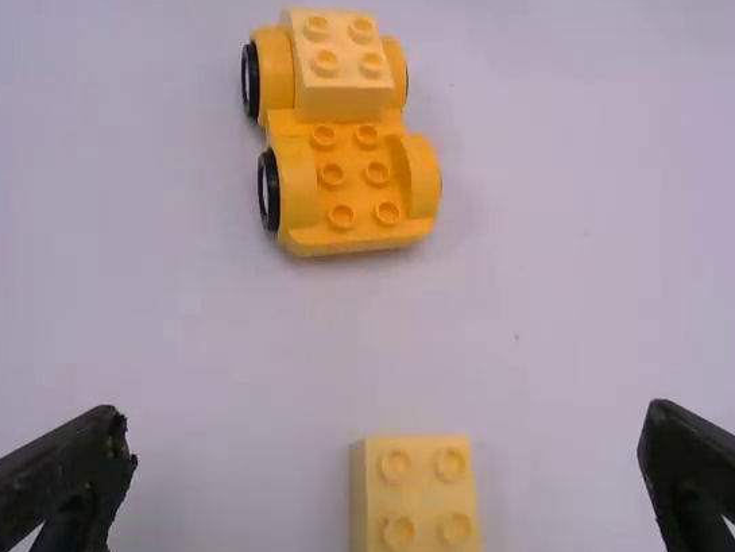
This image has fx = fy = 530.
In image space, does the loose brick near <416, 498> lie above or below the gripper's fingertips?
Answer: below
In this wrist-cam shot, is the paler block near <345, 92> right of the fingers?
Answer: no
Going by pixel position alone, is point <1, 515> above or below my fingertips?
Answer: below
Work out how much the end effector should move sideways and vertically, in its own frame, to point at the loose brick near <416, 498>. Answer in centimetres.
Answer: right by 0.9 centimetres, down by 5.2 centimetres
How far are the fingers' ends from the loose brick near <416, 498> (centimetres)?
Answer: 5.9 centimetres
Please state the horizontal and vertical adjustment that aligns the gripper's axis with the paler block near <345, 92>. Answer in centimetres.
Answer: left by 1.3 centimetres, up by 4.0 centimetres
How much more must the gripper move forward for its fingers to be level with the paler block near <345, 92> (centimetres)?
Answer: 11.0 centimetres
